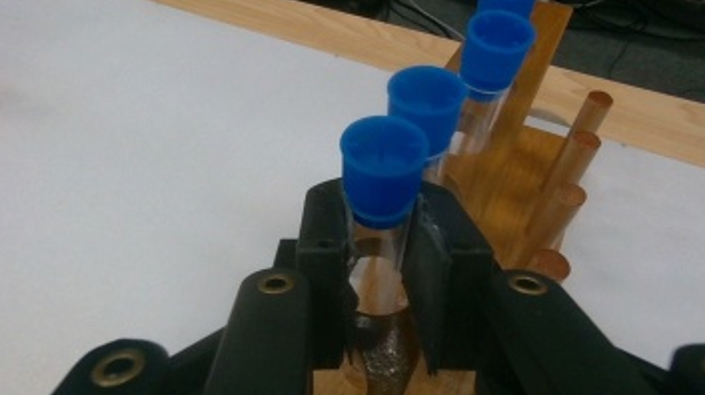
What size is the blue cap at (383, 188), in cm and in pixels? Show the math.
Physical size ≈ 1.9 cm
Edge pixels: (383, 116), (383, 228)
Apparent size = 228 − 116 = 112 px
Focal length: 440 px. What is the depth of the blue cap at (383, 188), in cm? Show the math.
Distance from the camera = focal length × physical size / apparent size = 440 × 1.9 / 112 = 7.5 cm
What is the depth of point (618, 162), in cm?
24.5
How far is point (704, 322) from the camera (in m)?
0.181
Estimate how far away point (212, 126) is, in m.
0.282
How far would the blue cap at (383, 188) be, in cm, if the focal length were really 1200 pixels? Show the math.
Distance from the camera = focal length × physical size / apparent size = 1200 × 1.9 / 112 = 20.4 cm
